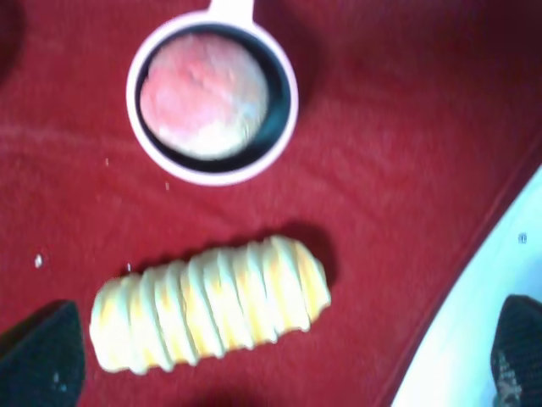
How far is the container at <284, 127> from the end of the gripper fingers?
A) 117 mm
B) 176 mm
B) 176 mm
